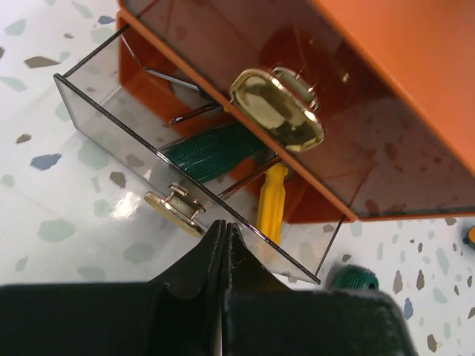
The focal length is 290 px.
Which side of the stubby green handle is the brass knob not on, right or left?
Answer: Right.
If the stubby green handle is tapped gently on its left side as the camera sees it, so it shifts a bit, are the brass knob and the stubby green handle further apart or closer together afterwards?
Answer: Further apart.
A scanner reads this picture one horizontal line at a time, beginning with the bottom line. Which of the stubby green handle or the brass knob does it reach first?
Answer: The stubby green handle.
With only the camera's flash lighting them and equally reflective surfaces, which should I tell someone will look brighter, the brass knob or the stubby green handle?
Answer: The brass knob.
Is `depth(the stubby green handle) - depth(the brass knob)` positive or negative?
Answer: Positive.
